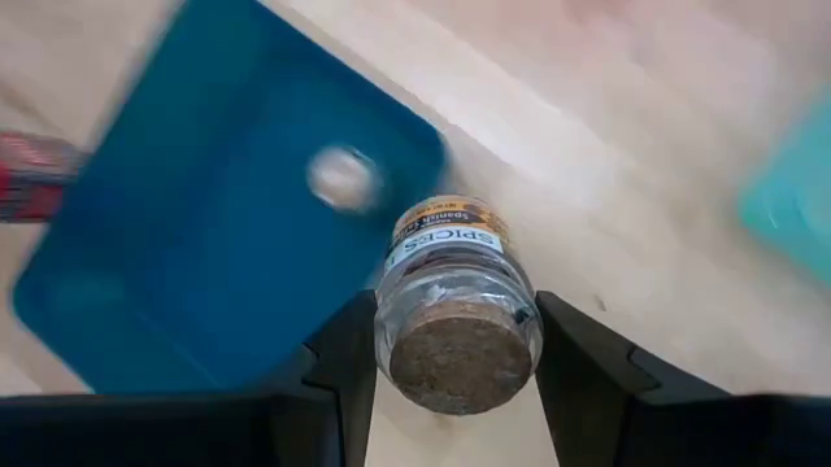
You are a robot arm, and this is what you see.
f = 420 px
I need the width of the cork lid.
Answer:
29 mm.
